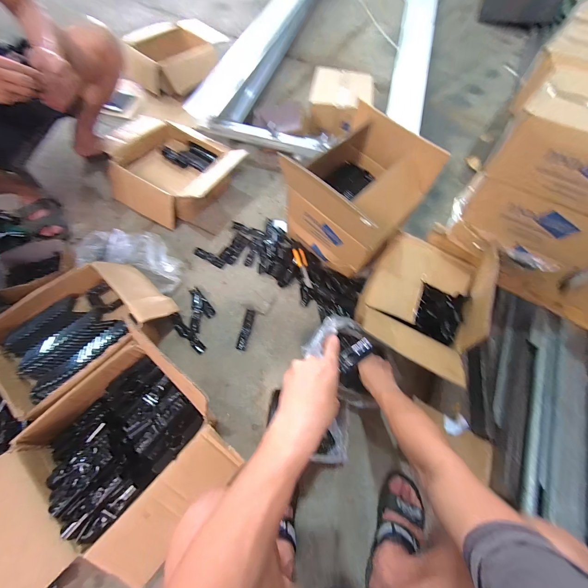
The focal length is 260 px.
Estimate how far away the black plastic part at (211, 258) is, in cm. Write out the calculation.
Opposite edges: (194, 249), (225, 266)
Actual span parallel to the image plane ≈ 12.8 cm
Span in pixels = √((225 − 194)² + (266 − 249)²) = 35 px
Distance = focal length × actual span / span in pixels = 260 × 12.8 / 35 = 95.1 cm
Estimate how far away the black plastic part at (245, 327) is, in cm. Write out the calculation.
Opposite edges: (252, 308), (239, 351)
Actual span parallel to the image plane ≈ 14.2 cm
Span in pixels = √((252 − 239)² + (351 − 308)²) = 45 px
Distance = focal length × actual span / span in pixels = 260 × 14.2 / 45 = 82.0 cm
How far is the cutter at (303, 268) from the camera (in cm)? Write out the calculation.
Opposite edges: (298, 248), (309, 288)
Actual span parallel to the image plane ≈ 14.4 cm
Span in pixels = √((309 − 298)² + (288 − 248)²) = 41 px
Distance = focal length × actual span / span in pixels = 260 × 14.4 / 41 = 91.3 cm
